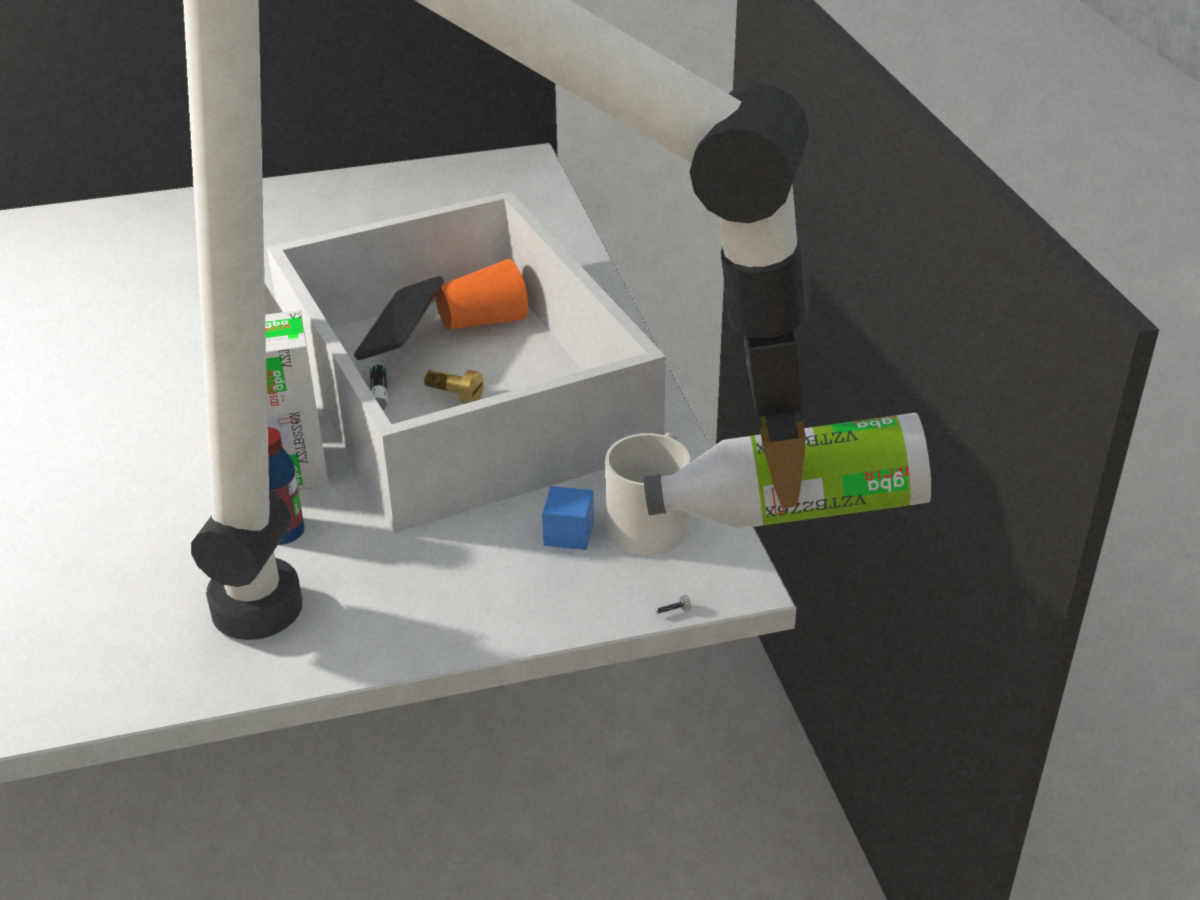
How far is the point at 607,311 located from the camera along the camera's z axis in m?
1.535

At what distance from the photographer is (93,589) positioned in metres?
1.374

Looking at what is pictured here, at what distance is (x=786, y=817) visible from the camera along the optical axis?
2206 mm

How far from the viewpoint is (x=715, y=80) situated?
4.401m

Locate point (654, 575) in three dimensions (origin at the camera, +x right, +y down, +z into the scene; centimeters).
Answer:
(5.2, 11.9, 138.2)

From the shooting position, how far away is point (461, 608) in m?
1.348

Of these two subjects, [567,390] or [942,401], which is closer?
[567,390]

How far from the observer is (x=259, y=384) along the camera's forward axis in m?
1.172

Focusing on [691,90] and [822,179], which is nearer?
[691,90]

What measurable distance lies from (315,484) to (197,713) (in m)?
0.313

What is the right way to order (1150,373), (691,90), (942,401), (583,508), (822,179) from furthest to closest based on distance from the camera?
(1150,373) > (822,179) > (942,401) > (583,508) > (691,90)

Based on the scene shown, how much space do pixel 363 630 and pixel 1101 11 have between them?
4245 mm

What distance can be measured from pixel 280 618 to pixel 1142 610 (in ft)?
5.782

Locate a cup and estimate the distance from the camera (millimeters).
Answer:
[484, 297], 1678 millimeters

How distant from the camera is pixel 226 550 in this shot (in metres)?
1.258

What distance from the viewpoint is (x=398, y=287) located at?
1739 mm

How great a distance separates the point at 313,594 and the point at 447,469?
17.6cm

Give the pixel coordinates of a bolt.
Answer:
(680, 604)

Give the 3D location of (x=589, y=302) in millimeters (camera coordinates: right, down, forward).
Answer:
(-11, -160, 1575)
